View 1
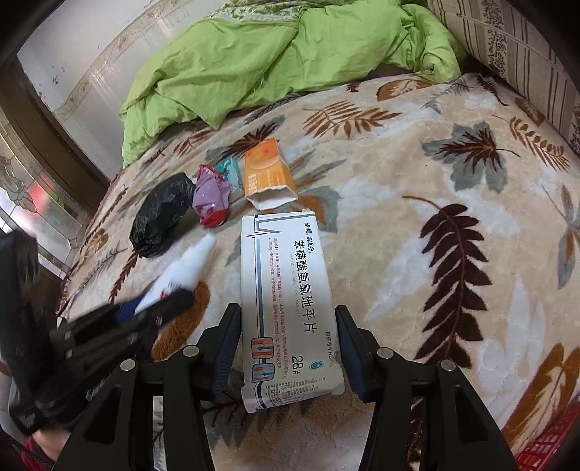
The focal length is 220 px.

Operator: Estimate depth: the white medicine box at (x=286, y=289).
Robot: About 12cm.
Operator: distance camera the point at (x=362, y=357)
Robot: About 8cm.
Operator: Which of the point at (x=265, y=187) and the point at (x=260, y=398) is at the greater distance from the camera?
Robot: The point at (x=265, y=187).
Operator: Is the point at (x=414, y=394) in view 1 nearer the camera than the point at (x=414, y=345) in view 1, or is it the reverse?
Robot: The point at (x=414, y=394) in view 1.
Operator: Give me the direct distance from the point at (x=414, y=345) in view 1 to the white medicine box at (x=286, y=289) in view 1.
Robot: About 9cm.
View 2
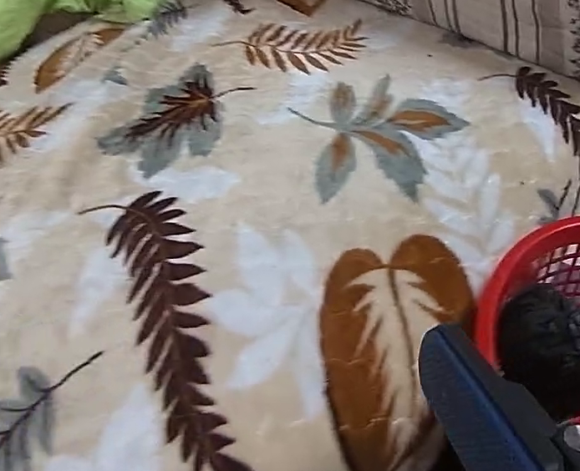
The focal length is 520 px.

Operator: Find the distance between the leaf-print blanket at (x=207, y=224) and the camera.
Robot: About 34cm.
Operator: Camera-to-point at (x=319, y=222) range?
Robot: About 33cm.
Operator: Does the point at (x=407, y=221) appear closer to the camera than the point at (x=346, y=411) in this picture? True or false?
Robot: False.
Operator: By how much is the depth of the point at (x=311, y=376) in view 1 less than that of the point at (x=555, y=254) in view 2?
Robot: 22cm.
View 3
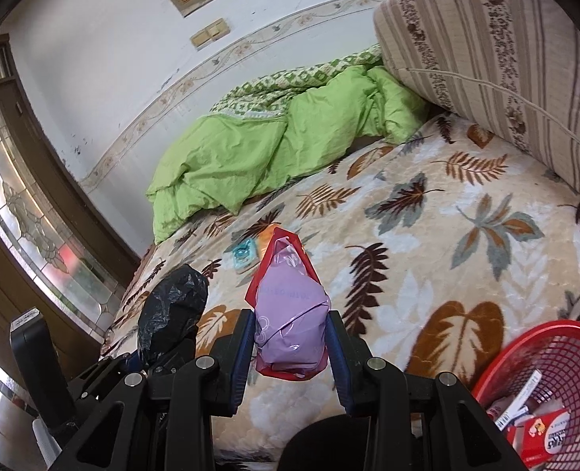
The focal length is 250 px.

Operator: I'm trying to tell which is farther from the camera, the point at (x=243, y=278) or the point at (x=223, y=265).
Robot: The point at (x=223, y=265).
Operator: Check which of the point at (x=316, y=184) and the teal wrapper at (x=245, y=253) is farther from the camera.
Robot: The point at (x=316, y=184).
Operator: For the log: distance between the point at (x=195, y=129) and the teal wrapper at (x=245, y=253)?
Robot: About 61cm.
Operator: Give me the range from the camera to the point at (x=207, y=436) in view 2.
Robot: About 24cm.
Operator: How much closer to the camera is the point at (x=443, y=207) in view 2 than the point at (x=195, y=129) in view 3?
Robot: 48cm.
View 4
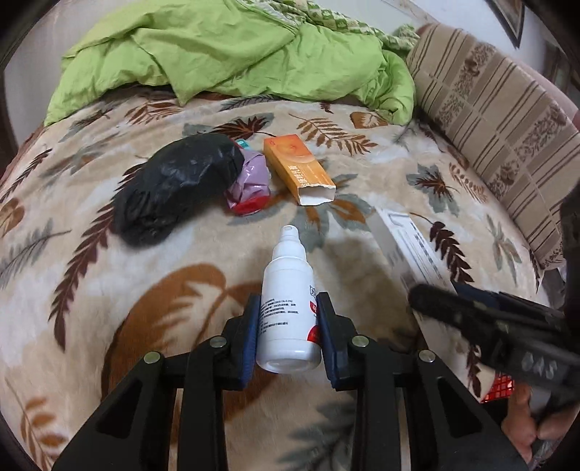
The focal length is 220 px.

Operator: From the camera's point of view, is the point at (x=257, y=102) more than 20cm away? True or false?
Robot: True.
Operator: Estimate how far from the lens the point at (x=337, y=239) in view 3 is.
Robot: About 41cm.
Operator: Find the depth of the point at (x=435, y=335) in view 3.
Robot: About 21cm.
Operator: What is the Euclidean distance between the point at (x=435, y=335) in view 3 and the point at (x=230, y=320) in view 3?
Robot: About 31cm.
